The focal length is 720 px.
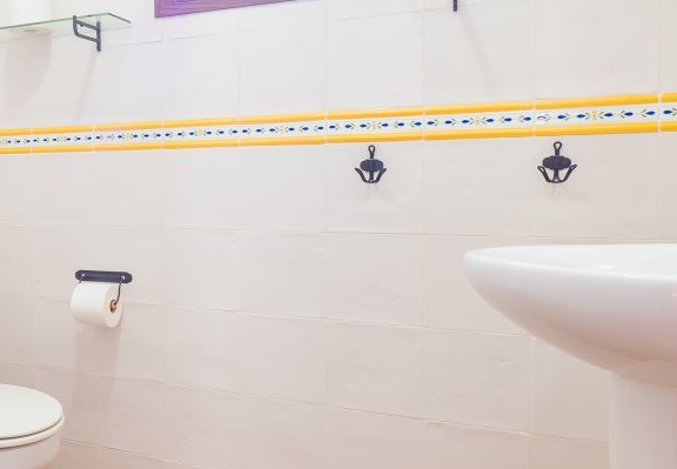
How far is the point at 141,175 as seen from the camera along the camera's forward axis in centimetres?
183

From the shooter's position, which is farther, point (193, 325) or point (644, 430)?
point (193, 325)

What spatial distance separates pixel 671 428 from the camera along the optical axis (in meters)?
0.88

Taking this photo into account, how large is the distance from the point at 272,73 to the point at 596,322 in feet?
3.83

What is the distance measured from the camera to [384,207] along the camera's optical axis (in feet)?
5.51

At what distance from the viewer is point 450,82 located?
1.64m

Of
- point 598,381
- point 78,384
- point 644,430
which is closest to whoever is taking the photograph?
point 644,430

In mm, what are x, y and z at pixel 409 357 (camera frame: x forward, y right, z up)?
(1671, 147, -280)

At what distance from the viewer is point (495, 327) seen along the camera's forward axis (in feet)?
5.30

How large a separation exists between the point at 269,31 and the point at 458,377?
91cm

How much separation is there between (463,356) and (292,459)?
486mm

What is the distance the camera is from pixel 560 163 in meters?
1.57

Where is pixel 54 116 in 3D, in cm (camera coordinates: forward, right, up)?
(190, -79, 33)

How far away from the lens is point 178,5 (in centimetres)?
180

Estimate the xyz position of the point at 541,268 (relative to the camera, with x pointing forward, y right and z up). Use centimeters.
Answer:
(79, 20, -4)

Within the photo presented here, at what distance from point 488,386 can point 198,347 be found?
0.70 metres

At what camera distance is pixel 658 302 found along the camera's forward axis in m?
0.71

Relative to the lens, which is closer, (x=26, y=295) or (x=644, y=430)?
(x=644, y=430)

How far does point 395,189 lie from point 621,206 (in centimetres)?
44

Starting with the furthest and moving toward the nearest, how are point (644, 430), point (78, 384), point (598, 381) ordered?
point (78, 384)
point (598, 381)
point (644, 430)

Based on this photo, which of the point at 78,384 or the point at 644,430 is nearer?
the point at 644,430

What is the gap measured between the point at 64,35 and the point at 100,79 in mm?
173

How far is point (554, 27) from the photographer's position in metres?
1.59
